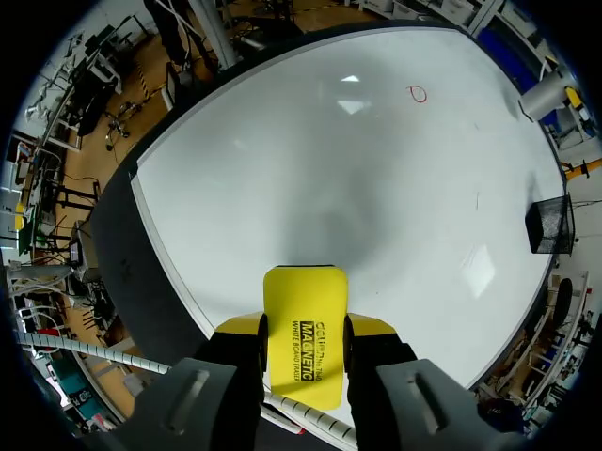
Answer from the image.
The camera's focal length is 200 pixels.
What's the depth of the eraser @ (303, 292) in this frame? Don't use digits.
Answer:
Ten centimetres.
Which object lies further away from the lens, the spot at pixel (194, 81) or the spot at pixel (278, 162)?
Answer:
The spot at pixel (194, 81).
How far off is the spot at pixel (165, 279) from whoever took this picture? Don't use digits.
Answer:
Eighteen centimetres.
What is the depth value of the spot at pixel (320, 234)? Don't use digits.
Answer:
Eighteen centimetres.
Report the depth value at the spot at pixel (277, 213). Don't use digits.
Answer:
Eighteen centimetres.
